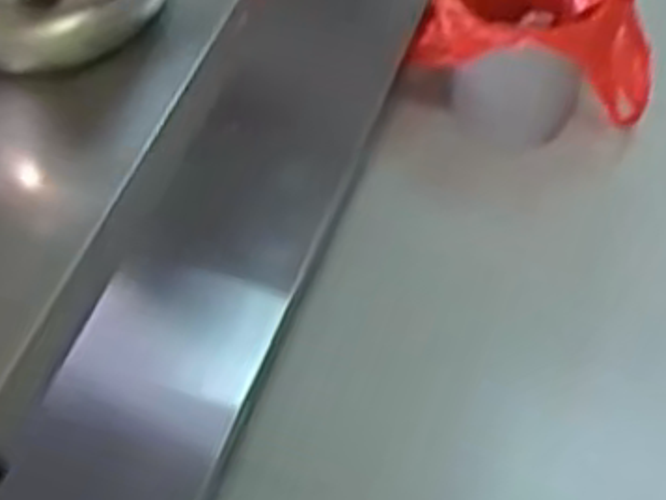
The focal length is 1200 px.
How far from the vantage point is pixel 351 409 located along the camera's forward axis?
1362 mm

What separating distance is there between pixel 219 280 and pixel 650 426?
0.550 metres

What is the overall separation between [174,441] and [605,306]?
65.7cm

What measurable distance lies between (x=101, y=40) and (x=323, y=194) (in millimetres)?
624

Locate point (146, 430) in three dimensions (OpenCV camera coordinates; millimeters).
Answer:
(-187, 177, 1228)

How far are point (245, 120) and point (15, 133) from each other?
0.368 m

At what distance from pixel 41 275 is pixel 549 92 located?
1233mm

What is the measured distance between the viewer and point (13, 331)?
76.6 centimetres

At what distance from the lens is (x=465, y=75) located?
6.164 ft

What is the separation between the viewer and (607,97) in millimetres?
1782

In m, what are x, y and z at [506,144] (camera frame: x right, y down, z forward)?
(0.279, -0.171, 1.931)

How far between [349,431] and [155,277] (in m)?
0.267

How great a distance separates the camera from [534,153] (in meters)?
1.936

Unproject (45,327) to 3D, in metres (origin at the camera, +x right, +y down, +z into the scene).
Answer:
(-0.186, 0.049, 0.785)

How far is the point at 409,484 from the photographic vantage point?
1.275 meters

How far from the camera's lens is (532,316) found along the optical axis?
5.214 ft

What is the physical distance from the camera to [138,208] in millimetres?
891

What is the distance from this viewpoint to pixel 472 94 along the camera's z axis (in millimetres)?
1894
